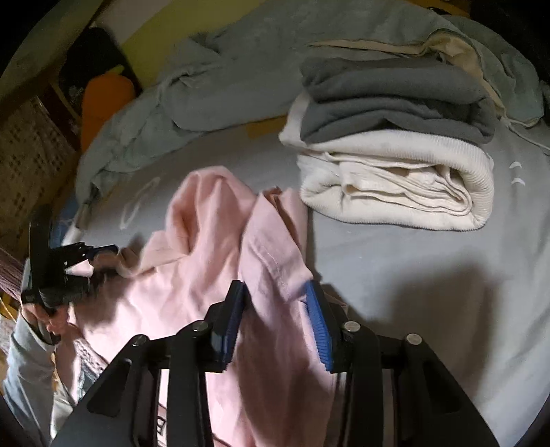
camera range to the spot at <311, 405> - 84 mm
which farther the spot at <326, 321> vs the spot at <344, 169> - the spot at <344, 169>
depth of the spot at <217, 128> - 370 mm
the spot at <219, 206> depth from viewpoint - 158 mm
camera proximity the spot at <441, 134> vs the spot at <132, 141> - the spot at <441, 134>
